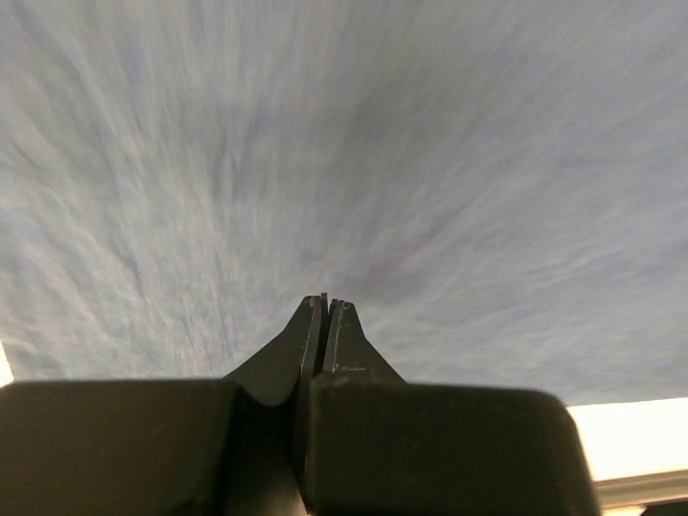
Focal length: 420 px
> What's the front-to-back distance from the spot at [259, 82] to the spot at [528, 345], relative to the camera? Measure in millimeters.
100 millimeters, approximately.
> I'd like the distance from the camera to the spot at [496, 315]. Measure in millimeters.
The camera is 232 millimeters from the spot at [496, 315].
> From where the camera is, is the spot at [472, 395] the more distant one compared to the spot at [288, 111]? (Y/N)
N
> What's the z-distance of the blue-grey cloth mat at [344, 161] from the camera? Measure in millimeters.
The camera is 170 millimeters from the blue-grey cloth mat at [344, 161].
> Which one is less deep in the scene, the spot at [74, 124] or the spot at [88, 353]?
Looks like the spot at [74, 124].
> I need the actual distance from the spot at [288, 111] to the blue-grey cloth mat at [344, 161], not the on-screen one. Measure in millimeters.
roughly 29 millimeters
